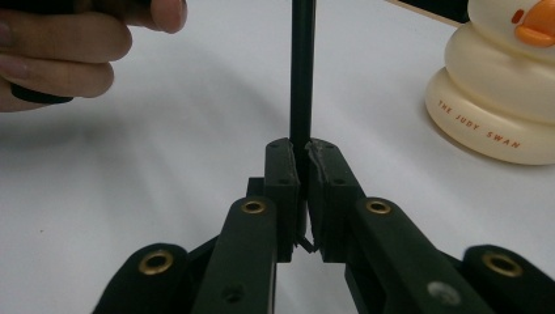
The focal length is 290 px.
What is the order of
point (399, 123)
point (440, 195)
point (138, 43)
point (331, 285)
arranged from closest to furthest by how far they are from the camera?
point (331, 285)
point (440, 195)
point (399, 123)
point (138, 43)

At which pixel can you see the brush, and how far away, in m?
[301, 67], 0.079 m

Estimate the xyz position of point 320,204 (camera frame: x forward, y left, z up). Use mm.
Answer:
(77, -12, -13)

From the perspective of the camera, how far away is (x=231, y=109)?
0.208 meters

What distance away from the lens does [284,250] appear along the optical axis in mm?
76

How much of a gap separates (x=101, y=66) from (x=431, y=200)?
189 millimetres

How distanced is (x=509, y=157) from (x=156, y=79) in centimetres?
25.6

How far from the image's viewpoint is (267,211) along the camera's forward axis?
0.068m

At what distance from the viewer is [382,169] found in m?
0.175

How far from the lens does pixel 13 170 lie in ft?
0.509

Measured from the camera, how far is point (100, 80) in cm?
14.0

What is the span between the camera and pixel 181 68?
0.799ft

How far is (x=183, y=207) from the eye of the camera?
146 millimetres

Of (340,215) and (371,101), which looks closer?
(340,215)

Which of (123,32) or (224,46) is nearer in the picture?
(123,32)

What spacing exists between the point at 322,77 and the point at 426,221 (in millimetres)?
151

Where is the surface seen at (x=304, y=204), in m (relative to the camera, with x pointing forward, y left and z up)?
(0.093, -0.009, -0.016)

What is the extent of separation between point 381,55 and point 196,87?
0.193 m
